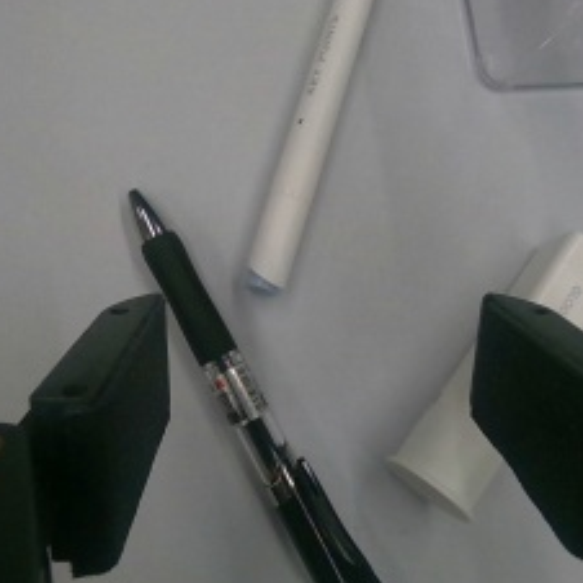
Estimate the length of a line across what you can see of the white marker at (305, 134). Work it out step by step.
Real size ≈ 1.2 cm
Opposite edges: (290, 129), (329, 142)
Size in pixels = √((329 − 290)² + (142 − 129)²) = 41 px
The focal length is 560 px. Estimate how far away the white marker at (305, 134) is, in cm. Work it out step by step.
Depth = focal length × real size ÷ size in pixels = 560 × 1.2 ÷ 41 = 16.4 cm
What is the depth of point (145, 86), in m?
0.174
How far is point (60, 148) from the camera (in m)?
0.167
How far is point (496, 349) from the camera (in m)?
0.093
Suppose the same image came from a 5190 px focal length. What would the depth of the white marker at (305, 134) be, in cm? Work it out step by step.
Depth = focal length × real size ÷ size in pixels = 5190 × 1.2 ÷ 41 = 151.9 cm
